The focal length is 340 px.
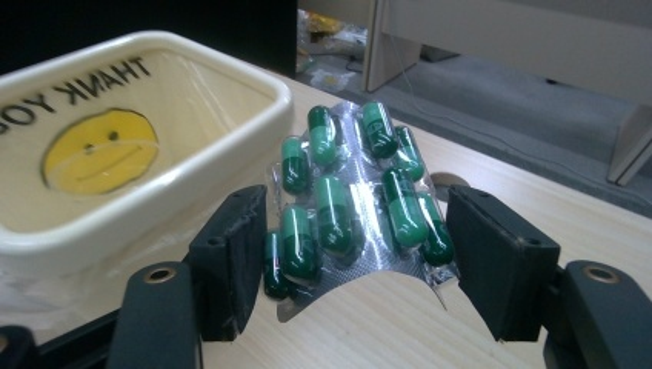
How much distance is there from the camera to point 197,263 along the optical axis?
0.07 m

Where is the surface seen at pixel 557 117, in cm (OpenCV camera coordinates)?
(116.5, -33.5, 166.6)

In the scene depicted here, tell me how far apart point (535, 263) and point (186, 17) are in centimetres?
137.6

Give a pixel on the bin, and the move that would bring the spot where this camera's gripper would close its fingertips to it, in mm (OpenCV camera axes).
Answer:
(154, 191), offset (-79, -4, 25)

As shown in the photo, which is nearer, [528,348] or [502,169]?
[528,348]

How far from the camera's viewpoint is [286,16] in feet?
4.70

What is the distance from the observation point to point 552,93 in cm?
184.8

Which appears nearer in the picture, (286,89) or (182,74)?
(286,89)

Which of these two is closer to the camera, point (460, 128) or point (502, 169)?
point (502, 169)

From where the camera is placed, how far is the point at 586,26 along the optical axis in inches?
44.77

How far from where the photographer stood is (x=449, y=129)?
5.132 feet

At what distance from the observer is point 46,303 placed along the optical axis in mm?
142

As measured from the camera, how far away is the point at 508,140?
4.970ft

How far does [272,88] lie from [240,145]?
0.182ft

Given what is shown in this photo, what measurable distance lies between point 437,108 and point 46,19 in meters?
1.54

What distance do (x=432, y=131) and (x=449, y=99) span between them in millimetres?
343

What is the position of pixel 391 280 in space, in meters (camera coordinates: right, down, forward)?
(0.054, 0.079, 0.274)

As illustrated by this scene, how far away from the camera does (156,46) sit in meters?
0.25
